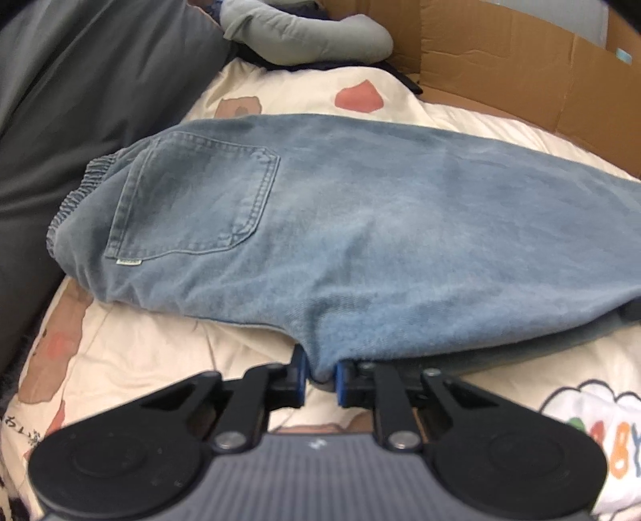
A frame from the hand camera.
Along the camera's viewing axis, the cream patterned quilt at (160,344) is 0.202m out.
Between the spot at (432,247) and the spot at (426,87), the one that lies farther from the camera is the spot at (426,87).
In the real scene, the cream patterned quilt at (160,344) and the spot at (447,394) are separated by 0.204m, point to point.
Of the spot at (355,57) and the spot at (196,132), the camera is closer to the spot at (196,132).
